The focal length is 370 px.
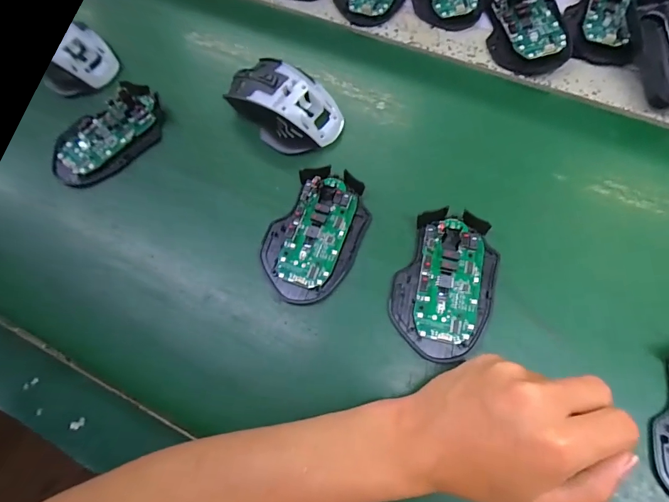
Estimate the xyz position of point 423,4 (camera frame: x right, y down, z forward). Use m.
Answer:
(0.097, -0.266, 0.405)

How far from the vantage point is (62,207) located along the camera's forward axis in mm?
436

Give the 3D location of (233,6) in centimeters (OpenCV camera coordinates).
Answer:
(-11.5, -27.6, 42.4)

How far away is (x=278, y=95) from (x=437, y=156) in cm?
16.1

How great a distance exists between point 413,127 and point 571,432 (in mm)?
285

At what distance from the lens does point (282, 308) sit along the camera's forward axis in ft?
0.995

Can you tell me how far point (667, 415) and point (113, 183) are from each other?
0.476m

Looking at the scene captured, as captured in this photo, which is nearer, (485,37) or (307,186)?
(307,186)

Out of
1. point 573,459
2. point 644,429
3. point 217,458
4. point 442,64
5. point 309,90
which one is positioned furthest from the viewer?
point 442,64

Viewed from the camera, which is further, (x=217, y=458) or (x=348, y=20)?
(x=348, y=20)

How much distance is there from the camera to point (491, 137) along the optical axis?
1.180ft

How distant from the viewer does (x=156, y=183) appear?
366 mm

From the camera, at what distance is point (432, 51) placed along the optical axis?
0.382m

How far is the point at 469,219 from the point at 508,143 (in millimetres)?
106

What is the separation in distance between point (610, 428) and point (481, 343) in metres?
0.102

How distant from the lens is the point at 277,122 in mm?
333

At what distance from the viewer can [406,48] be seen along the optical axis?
0.386m

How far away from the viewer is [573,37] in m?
0.366

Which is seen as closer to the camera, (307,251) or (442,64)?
(307,251)

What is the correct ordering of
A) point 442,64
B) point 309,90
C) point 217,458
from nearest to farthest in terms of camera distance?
point 217,458 < point 309,90 < point 442,64

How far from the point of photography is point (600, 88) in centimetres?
35.5

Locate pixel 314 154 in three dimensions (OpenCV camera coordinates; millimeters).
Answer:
(-19, -90, 351)

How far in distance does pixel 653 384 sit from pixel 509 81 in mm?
283
